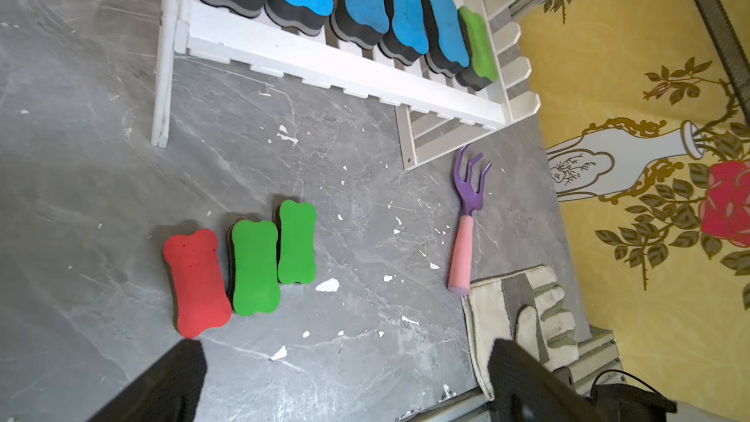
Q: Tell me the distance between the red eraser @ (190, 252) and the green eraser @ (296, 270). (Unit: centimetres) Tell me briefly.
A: Around 8.9 centimetres, point to point.
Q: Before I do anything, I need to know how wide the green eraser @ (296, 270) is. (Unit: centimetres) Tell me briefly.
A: Around 3.1 centimetres, I'd say.
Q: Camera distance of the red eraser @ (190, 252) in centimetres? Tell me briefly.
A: Around 23.2 centimetres.
